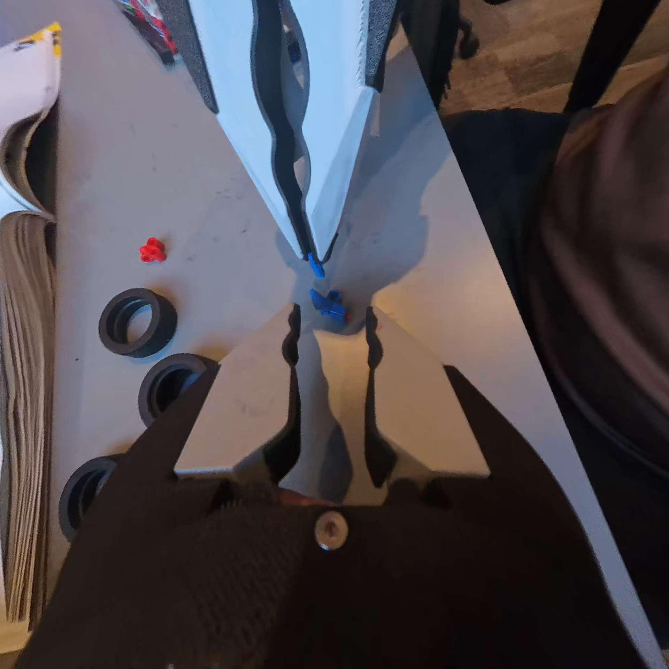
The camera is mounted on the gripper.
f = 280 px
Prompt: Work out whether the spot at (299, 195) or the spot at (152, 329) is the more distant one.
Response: The spot at (152, 329)

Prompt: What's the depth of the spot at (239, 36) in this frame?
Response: ~3.7 inches

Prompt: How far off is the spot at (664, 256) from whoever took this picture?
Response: ~5.6 inches

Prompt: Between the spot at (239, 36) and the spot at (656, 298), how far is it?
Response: ~8.7 inches

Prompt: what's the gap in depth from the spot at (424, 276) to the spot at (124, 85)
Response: ~3.5 inches

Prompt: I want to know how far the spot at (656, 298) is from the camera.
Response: ~5.8 inches

